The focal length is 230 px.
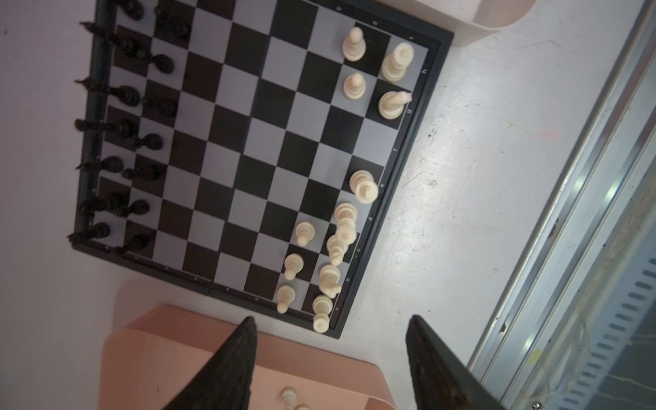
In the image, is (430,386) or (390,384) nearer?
(430,386)

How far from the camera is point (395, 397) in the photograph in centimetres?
25.0

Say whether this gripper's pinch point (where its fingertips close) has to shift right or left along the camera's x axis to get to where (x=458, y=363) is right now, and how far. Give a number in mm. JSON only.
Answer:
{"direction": "right", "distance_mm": 41}

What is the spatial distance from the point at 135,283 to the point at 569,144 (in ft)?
1.372

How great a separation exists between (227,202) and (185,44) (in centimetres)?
11.3

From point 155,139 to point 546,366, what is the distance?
1.348ft

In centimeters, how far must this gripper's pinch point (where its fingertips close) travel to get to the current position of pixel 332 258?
7.4

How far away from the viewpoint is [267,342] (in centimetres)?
22.5

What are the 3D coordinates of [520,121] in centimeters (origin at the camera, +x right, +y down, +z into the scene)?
(15.9, -6.4, 19.1)

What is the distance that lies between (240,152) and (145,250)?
120 mm

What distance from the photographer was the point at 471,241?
0.212 meters

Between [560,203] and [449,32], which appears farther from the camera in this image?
[560,203]

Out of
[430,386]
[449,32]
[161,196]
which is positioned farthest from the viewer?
[161,196]

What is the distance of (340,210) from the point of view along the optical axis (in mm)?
180

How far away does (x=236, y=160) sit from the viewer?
0.601 feet

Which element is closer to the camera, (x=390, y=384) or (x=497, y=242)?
(x=497, y=242)

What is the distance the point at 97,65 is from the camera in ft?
0.566

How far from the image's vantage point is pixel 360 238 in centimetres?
19.4

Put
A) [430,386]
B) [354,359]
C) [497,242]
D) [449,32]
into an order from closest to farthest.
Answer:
[430,386] < [449,32] < [497,242] < [354,359]

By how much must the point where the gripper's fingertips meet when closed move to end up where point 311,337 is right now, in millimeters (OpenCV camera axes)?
(-17, 79, 143)

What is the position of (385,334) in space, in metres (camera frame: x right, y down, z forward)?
(0.057, 0.125, 0.234)

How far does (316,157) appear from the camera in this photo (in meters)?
0.181

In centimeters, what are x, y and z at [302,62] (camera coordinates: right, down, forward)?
(-2.0, -9.7, 16.8)

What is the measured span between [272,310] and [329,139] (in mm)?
149

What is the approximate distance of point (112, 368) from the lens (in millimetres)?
212

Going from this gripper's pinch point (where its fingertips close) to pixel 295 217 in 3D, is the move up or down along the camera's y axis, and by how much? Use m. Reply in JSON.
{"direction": "up", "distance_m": 0.040}

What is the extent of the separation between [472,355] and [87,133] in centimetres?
39.8
